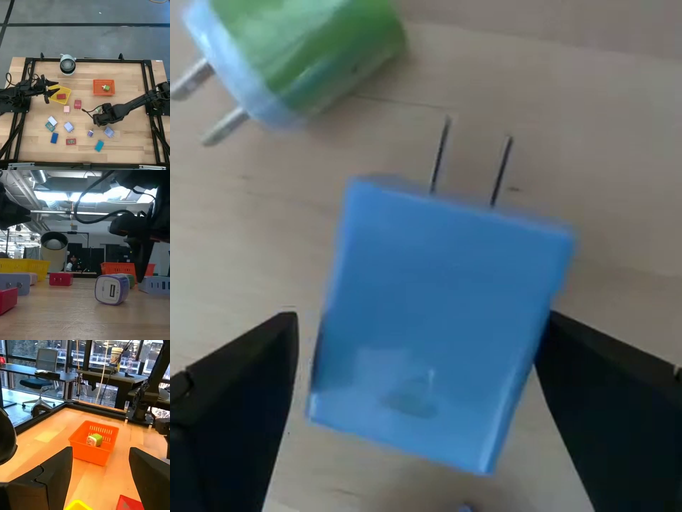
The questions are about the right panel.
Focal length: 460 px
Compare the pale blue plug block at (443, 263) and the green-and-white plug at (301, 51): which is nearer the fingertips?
pale blue plug block
